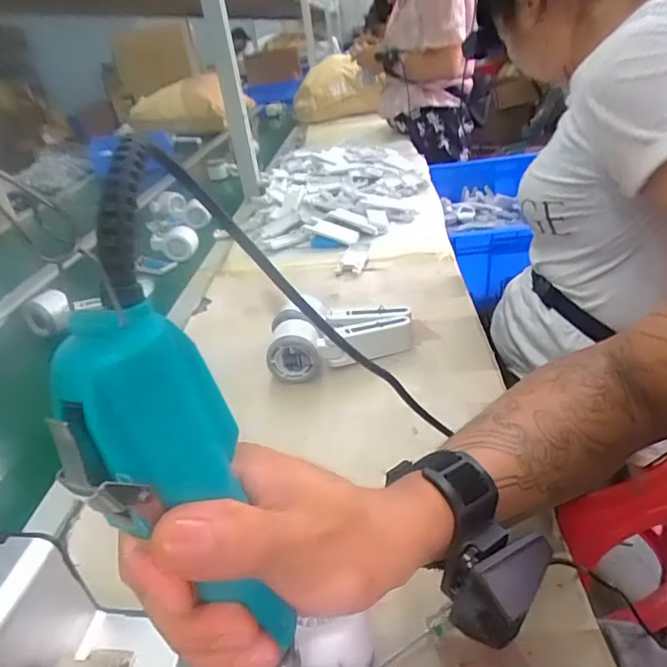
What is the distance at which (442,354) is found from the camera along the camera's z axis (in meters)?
0.578

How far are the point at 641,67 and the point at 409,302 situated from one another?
360mm

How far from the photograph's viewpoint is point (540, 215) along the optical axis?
0.635m

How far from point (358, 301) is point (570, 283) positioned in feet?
0.916

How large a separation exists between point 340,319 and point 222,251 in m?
0.530

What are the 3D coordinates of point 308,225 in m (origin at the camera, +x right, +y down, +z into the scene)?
(-0.045, -0.196, 0.899)

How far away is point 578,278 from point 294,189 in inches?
24.63

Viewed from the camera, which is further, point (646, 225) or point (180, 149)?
point (180, 149)

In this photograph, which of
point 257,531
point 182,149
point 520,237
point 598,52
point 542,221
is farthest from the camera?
point 182,149

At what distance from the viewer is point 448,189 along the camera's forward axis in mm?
1413

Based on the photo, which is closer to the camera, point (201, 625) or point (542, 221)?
point (201, 625)

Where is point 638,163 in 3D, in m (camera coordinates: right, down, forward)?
(0.291, -0.162, 0.473)

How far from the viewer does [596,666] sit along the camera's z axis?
294mm

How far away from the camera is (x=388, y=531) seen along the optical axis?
0.218 meters

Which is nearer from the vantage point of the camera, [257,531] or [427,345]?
[257,531]

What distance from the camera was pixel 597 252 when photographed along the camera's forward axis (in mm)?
593

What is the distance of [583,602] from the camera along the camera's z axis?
32.6 centimetres

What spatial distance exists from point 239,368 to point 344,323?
0.138 m

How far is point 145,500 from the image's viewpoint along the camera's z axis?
0.149 m

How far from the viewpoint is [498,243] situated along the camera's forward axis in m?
1.004

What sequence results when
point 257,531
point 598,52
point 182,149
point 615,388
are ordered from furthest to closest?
point 182,149 > point 598,52 > point 615,388 > point 257,531

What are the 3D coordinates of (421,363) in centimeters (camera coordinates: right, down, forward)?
(10.1, 3.4, 56.8)

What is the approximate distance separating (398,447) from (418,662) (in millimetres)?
182
